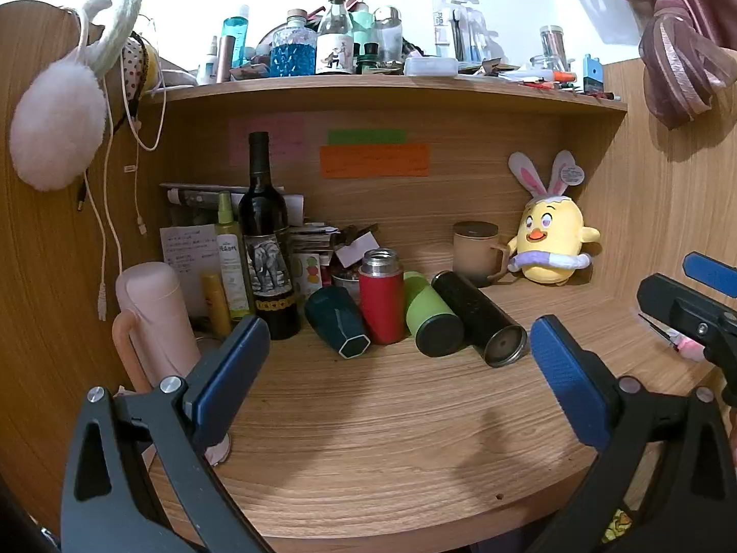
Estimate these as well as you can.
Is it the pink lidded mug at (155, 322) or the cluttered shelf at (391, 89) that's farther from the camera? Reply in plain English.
The cluttered shelf is the farther one.
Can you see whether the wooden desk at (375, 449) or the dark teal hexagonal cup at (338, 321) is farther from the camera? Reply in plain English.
The dark teal hexagonal cup is further away.
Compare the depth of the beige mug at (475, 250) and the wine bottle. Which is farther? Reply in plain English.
The beige mug, by depth.
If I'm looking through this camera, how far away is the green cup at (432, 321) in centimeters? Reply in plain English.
Its depth is about 38 centimeters.
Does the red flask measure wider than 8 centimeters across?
no
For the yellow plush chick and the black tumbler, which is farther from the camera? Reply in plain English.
The yellow plush chick is the farther one.
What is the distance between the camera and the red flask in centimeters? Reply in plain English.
I'd estimate 41 centimeters.
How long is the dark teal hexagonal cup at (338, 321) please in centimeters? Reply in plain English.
My estimate is 11 centimeters.
